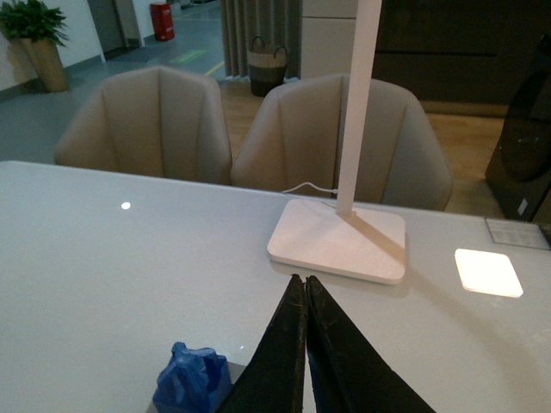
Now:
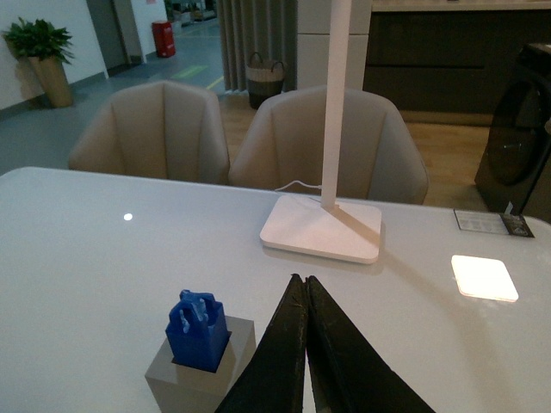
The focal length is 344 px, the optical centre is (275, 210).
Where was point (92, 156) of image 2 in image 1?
[80, 149]
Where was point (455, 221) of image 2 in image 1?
[487, 232]
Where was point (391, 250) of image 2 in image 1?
[416, 266]
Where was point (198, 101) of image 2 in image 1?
[197, 90]
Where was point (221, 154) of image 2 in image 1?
[222, 148]
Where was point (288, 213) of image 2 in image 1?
[299, 221]
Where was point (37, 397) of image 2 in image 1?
out of view
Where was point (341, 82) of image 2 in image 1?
[368, 71]
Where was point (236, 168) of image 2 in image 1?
[239, 165]
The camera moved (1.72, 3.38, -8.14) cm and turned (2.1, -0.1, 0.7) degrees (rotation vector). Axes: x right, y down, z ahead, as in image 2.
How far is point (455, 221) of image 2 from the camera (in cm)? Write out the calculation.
In image 1: (487, 232)
Lens distortion: small
Without the rotation = (487, 232) rotated by (-2.1, 0.1, -0.7) degrees = (489, 242)
Disparity in x = 489 − 455 = 34 px
Pixels from centre = 489 − 275 = 214 px
Depth = (focal length × move right − pixels from centre × move ahead) ÷ disparity = (344 × 1.72 − 214 × (-8.14)) ÷ 34 = (591.68 − (-1741.96)) ÷ 34 = 2333.64 ÷ 34 = 68.6 cm
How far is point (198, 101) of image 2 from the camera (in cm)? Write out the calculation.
In image 1: (197, 90)
Lens distortion: small
Without the rotation = (197, 90) rotated by (-2.1, 0.1, -0.7) degrees = (197, 105)
Disparity in y = 105 − 101 = 4 px, too small to triangulate
Estimated depth ≈ 93.7 cm
